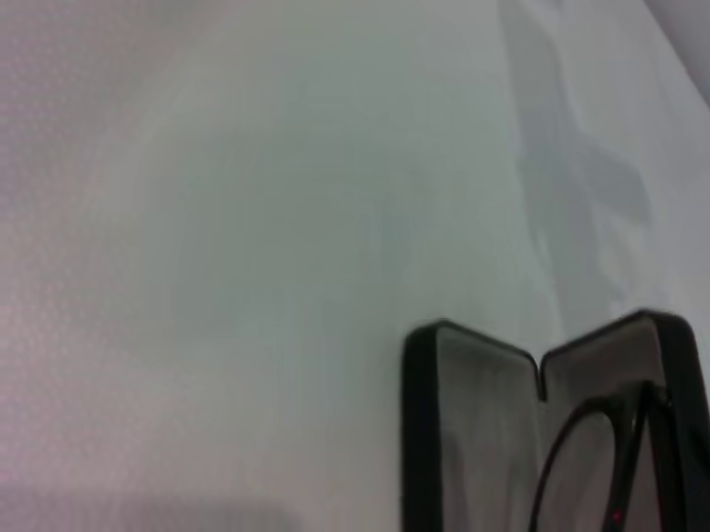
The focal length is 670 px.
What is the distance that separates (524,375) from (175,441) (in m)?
0.16

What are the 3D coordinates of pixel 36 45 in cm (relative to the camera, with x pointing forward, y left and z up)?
(18.7, 9.0, 6.1)

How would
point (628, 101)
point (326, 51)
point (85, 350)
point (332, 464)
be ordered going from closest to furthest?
point (85, 350) < point (332, 464) < point (326, 51) < point (628, 101)

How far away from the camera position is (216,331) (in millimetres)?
202

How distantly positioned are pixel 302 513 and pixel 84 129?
5.12 inches

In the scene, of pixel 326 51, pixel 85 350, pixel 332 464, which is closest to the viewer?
pixel 85 350

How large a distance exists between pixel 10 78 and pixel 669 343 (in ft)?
0.70

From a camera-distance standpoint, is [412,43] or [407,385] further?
[412,43]

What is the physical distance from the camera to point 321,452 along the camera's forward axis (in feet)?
0.72

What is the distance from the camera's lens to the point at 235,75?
0.774 feet

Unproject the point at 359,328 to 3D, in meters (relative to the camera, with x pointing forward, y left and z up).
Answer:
(0.247, 0.001, -0.022)

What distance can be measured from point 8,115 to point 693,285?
47.8 cm

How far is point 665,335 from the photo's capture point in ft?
0.74

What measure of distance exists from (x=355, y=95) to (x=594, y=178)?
0.21 m

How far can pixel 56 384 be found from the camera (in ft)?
0.54

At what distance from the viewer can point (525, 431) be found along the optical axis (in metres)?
0.28

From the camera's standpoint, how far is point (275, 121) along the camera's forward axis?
244 mm

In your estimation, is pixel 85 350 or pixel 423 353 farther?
pixel 423 353

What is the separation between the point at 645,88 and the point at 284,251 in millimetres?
431

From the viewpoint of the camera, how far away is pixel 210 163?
217mm

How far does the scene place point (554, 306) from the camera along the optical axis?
1.161 ft

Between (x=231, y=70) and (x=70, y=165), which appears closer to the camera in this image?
(x=70, y=165)

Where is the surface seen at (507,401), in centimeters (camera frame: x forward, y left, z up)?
(27.4, -5.9, -5.4)
